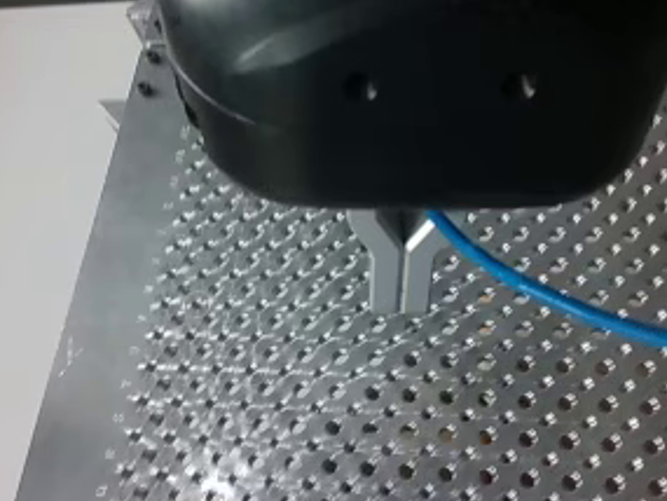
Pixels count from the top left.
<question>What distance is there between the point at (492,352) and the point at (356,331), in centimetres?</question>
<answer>7.6 cm</answer>
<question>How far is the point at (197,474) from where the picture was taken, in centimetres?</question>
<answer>37.9 cm</answer>
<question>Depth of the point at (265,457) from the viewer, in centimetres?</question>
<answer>37.7 cm</answer>
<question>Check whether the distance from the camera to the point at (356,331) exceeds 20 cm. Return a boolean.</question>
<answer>True</answer>
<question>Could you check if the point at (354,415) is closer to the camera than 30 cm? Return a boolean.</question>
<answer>False</answer>
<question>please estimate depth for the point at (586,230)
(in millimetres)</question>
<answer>407 mm</answer>
